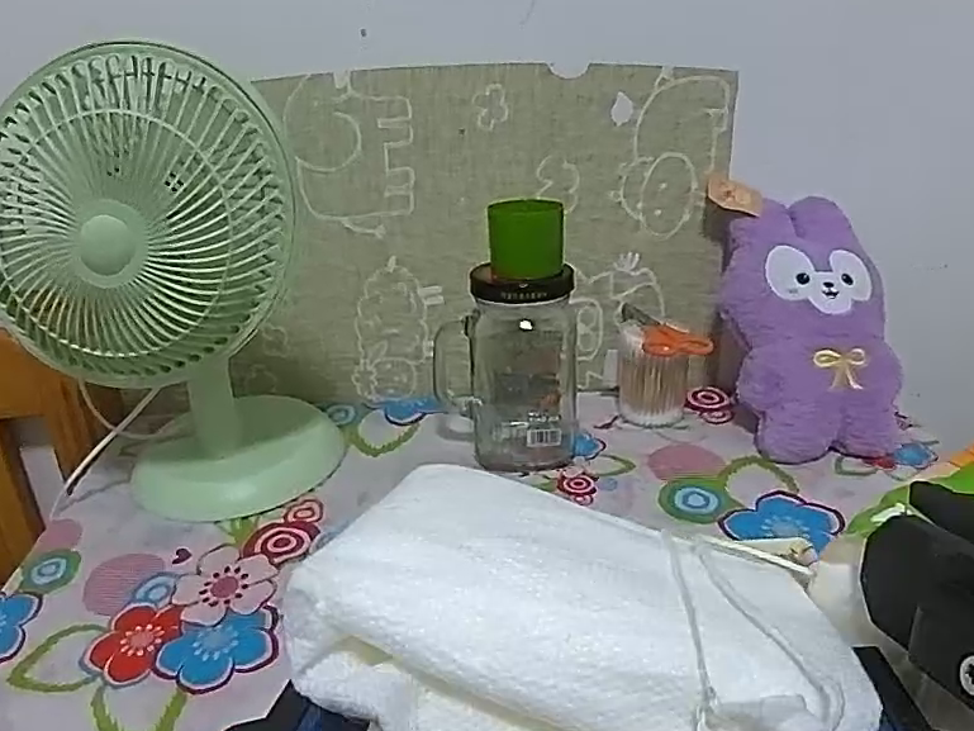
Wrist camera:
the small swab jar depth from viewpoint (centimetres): 61.8
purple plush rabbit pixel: column 811, row 332
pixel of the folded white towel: column 561, row 634
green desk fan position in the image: column 132, row 246
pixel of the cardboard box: no cardboard box visible
